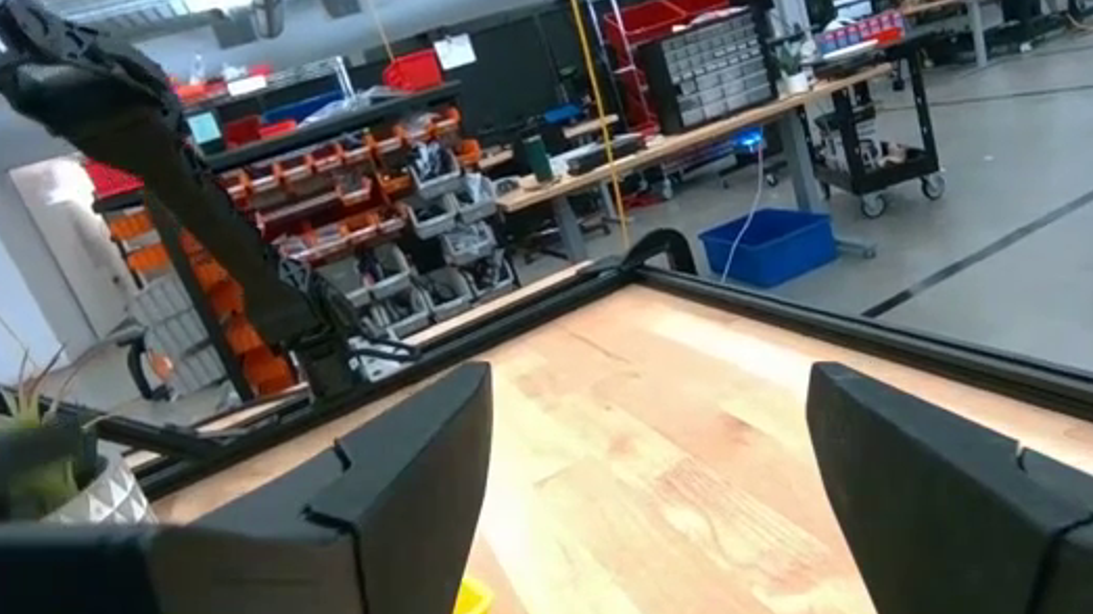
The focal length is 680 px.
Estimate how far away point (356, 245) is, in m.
2.246
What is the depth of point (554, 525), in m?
0.420
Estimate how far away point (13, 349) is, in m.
4.310
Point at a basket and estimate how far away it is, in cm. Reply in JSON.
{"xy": [784, 247], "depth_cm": 286.5}
